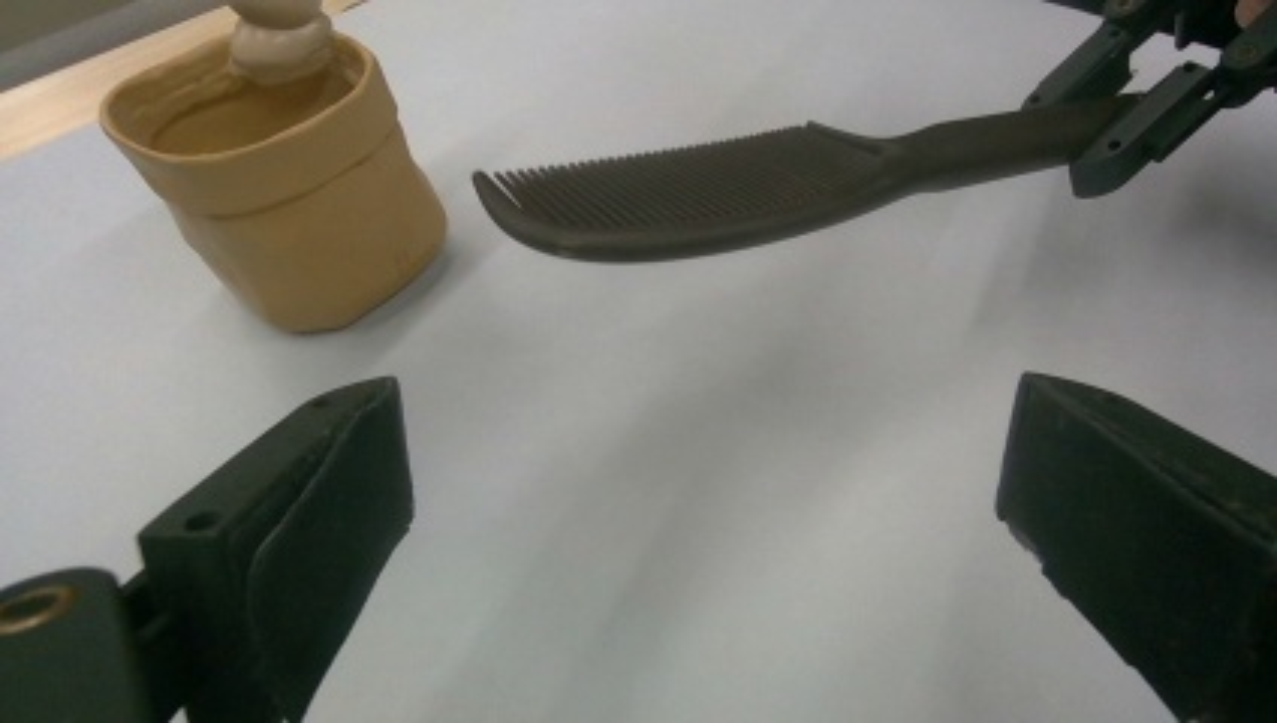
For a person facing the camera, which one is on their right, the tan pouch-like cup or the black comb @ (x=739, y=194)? the tan pouch-like cup
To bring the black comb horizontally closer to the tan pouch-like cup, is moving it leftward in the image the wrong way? no
